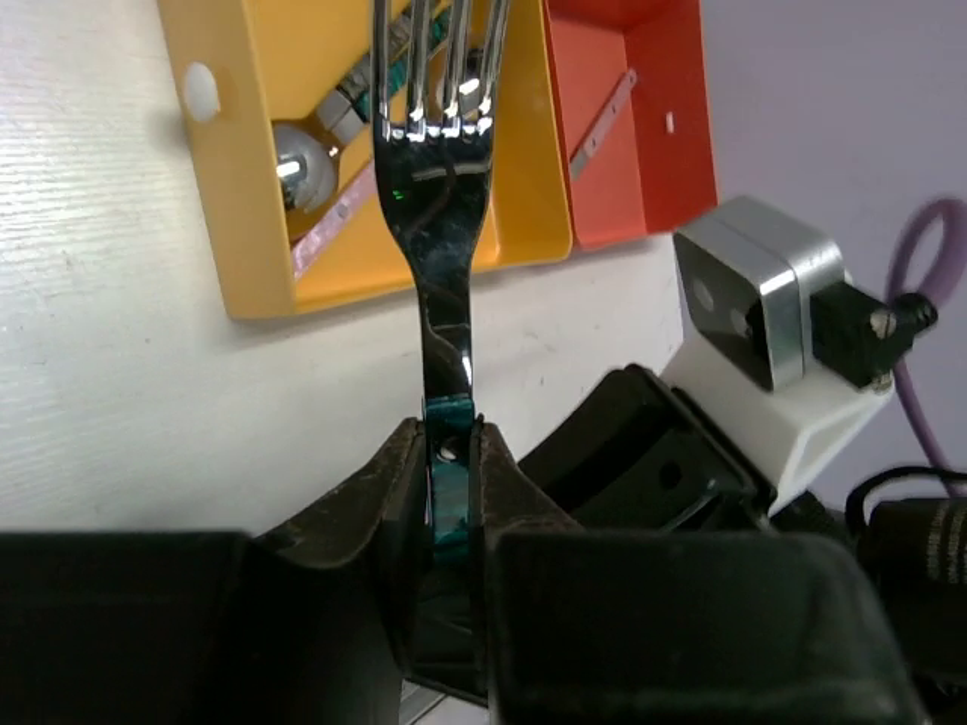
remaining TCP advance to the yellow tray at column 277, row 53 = 22.2 cm
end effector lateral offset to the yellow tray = 9.3 cm to the left
